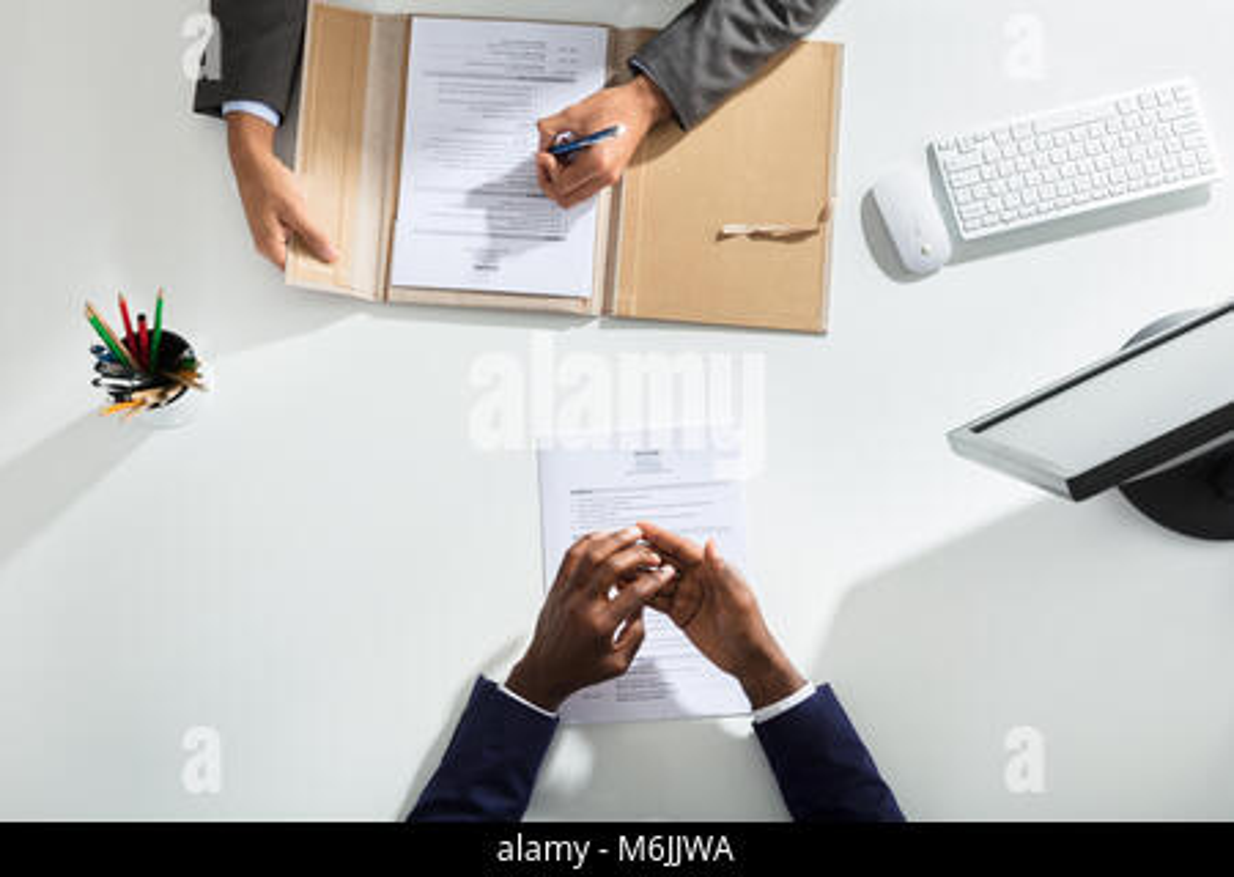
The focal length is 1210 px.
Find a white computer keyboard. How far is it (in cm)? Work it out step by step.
Position in the image: (1076, 160)
Edge pixels: (947, 190), (1207, 130)
Size in the image = √((1207 − 947)² + (190 − 130)²) = 267 px
Actual size ≈ 28.1 cm
Depth = focal length × actual size / size in the image = 1210 × 28.1 / 267 = 127.3 cm
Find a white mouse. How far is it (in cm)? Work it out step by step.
Position in the image: (914, 220)
Edge pixels: (895, 171), (933, 272)
Size in the image = √((933 − 895)² + (272 − 171)²) = 108 px
Actual size ≈ 11.3 cm
Depth = focal length × actual size / size in the image = 1210 × 11.3 / 108 = 126.6 cm
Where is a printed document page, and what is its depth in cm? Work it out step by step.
Position in the image: (492, 157)
Edge pixels: (486, 291), (500, 23)
Size in the image = √((500 − 486)² + (291 − 23)²) = 268 px
Actual size ≈ 28.3 cm
Depth = focal length × actual size / size in the image = 1210 × 28.3 / 268 = 127.8 cm
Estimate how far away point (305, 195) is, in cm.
123.5
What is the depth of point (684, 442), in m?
1.27
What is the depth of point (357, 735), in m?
1.25
